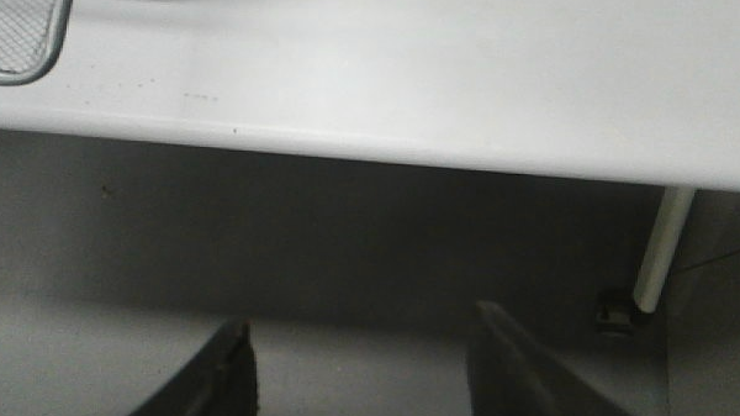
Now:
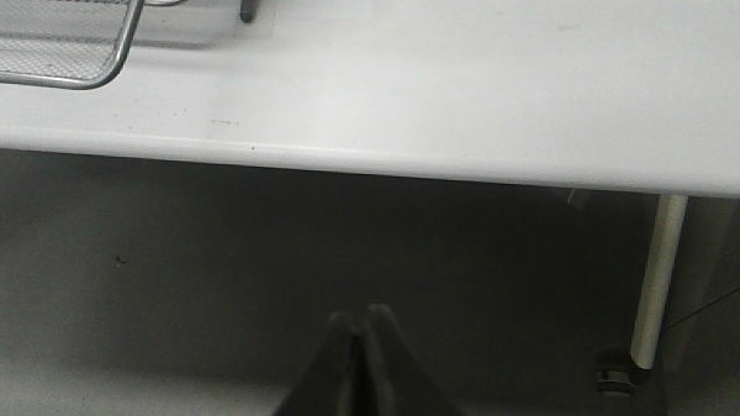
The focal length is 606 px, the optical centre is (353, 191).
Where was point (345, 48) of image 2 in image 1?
[346, 1]
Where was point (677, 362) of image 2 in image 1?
[683, 308]
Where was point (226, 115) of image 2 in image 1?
[201, 87]
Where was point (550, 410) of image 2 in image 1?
[548, 348]
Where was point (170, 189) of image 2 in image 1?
hidden
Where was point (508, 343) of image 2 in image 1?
[508, 281]
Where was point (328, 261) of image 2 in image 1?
[324, 194]
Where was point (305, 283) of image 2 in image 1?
[300, 217]
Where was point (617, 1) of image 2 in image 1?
out of view
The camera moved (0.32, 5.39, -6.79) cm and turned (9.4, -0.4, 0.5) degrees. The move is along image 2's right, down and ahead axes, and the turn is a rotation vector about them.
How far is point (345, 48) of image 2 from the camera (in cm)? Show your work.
Same point in image 1: (346, 1)
Lens distortion: small
Corrected for the turn = (346, 1) rotated by (-9.4, 0.4, -0.5) degrees = (349, 106)
Parallax in y = 106 - 48 = 58 px
Pixels from centre = 106 - 191 = -85 px
Depth = (focal length * move down - pixels from centre * move ahead) / parallax = (606 * 5.39 - (-85) * (-6.79)) / 58 = (3266.34 - 577.15) / 58 = 2689.19 / 58 = 46.4 cm
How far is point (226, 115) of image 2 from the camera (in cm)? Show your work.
Same point in image 1: (201, 87)
Lens distortion: small
Corrected for the turn = (201, 87) rotated by (-9.4, 0.4, -0.5) degrees = (207, 189)
Parallax in y = 189 - 115 = 74 px
Pixels from centre = 189 - 191 = -2 px
Depth = (focal length * move down - pixels from centre * move ahead) / parallax = (606 * 5.39 - (-2) * (-6.79)) / 74 = (3266.34 - 13.58) / 74 = 3252.76 / 74 = 44.0 cm
